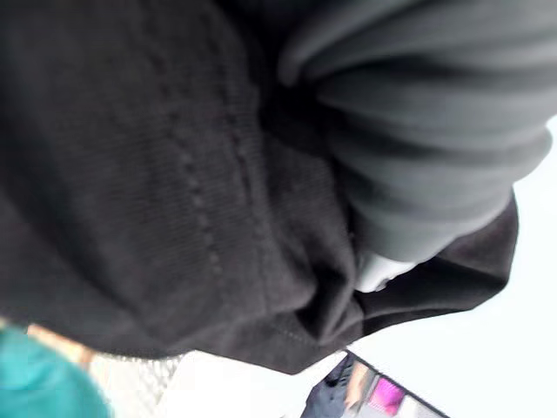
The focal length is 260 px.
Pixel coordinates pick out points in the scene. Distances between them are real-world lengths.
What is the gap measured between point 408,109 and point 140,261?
65 millimetres

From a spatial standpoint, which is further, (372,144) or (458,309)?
(458,309)

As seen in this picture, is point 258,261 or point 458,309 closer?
point 258,261

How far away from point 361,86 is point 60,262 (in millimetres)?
77

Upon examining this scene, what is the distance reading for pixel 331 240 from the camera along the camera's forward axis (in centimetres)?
7.2

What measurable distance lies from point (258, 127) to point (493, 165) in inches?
2.12

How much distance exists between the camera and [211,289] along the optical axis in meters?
0.067

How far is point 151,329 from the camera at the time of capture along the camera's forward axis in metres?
0.066

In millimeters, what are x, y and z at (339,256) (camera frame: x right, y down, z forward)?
(15, 11, 74)

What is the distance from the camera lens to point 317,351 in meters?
0.107

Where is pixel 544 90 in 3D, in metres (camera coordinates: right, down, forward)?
(0.050, -0.024, 0.050)

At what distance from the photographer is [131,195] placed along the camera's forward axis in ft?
0.178

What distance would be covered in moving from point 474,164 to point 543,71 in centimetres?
1.9

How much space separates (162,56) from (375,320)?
118 millimetres

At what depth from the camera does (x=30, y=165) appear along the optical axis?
0.049 meters

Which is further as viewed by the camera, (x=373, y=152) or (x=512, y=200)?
(x=512, y=200)

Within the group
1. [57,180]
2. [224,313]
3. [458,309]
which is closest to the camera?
[57,180]

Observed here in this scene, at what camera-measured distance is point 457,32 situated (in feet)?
0.148

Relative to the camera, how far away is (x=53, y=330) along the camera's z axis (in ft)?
0.217

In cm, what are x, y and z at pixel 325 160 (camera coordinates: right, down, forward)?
(1.0, -1.5, 6.9)

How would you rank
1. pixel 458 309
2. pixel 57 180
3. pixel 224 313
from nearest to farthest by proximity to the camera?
pixel 57 180
pixel 224 313
pixel 458 309

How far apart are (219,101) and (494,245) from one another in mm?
111

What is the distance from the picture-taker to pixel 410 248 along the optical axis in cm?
7.5
